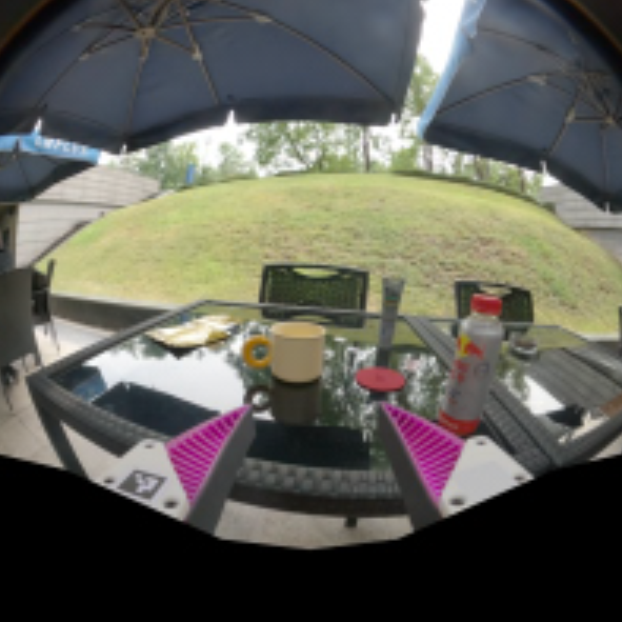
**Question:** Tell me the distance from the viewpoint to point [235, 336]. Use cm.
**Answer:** 66.5

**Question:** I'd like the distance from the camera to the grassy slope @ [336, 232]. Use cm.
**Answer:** 384.2

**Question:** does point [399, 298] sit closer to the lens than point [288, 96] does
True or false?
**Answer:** true

